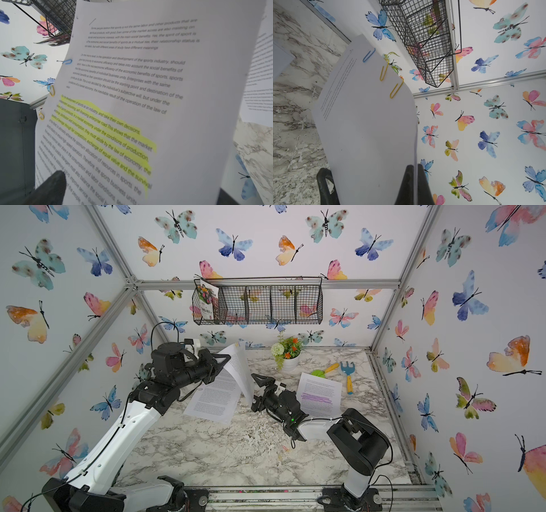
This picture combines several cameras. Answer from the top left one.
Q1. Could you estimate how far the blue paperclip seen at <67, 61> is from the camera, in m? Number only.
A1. 0.178

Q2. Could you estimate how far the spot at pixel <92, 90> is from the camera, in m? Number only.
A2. 0.138

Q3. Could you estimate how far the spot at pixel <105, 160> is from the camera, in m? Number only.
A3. 0.110

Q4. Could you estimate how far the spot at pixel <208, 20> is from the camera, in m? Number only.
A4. 0.094

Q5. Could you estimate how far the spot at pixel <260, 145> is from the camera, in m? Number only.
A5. 0.358

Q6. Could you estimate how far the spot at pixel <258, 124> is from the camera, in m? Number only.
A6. 0.334

